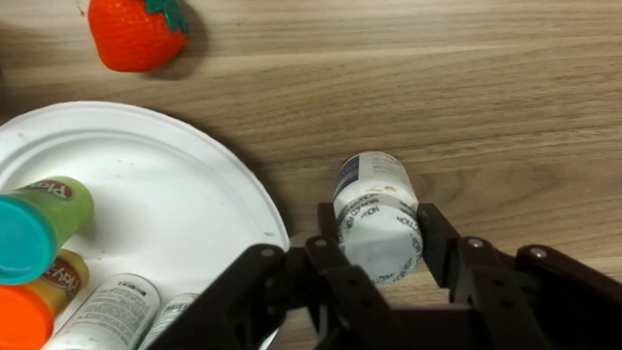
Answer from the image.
- Identify the one closer to the camera: point (388, 290) or the white bottle @ (374, 177).
[A] point (388, 290) [B] the white bottle @ (374, 177)
- B
- What's the camera's distance to point (91, 239)?
[A] 51.1 centimeters [B] 24.5 centimeters [C] 73.7 centimeters [D] 35.4 centimeters
- B
- Now determine: point (364, 285) or point (199, 127), which is farther from the camera?
[A] point (199, 127) [B] point (364, 285)
- A
- Please report the distance between the lens and point (471, 19).
[A] 7.2 centimeters [B] 12.3 centimeters [C] 20.8 centimeters
- C
